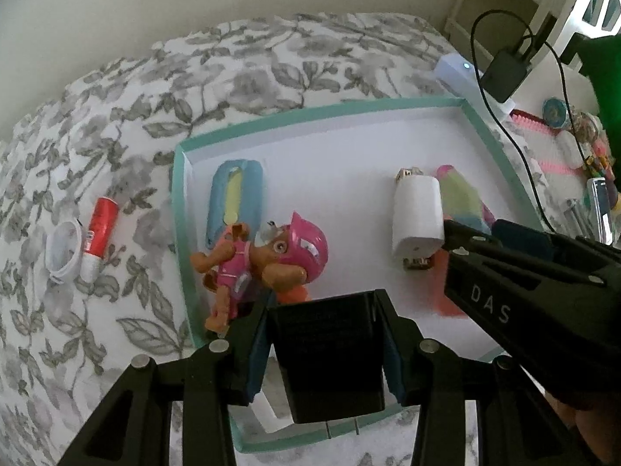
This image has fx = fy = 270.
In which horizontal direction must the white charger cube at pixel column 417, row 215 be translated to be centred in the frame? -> Left.
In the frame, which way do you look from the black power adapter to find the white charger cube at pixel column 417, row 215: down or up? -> Up.
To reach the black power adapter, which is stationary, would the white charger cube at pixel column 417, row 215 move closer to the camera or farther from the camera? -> Closer.
